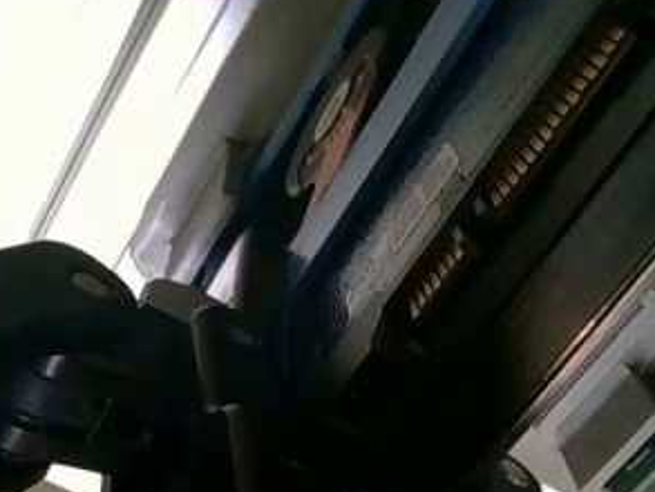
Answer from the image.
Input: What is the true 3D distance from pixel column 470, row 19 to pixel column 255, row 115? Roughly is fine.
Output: About 5 inches apart.
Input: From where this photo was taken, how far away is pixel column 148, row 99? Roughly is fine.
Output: Maybe 9 inches.
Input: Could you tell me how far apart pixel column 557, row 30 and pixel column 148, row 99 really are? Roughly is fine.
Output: approx 6 inches
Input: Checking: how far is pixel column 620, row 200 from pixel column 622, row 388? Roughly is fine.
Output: roughly 7 inches
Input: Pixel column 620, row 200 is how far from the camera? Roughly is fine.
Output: Roughly 4 inches from the viewpoint.
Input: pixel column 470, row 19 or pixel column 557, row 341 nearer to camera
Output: Pixel column 557, row 341 is in front.
